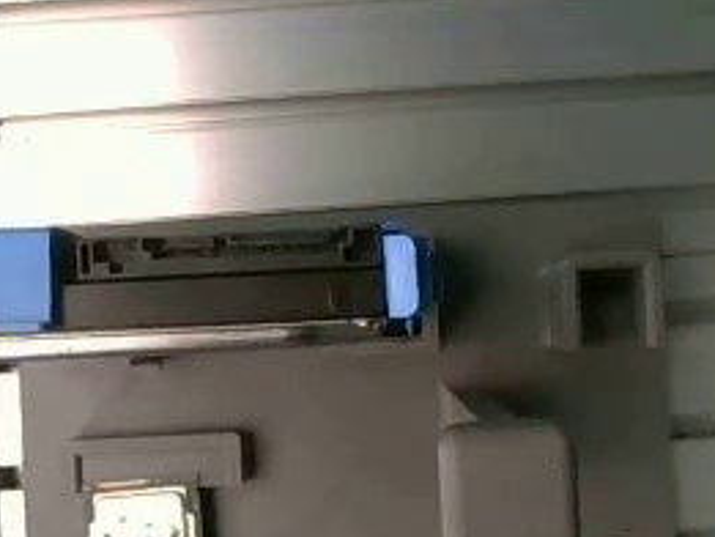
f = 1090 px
Q: How far into the scene is the spot at pixel (x=524, y=486), counting from the camera, in cm?
A: Approximately 22.6 centimetres.
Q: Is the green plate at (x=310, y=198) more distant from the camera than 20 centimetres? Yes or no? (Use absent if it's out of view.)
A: absent
Q: Locate a plate with one point. (Use absent if it's out of view.)
A: (x=354, y=508)
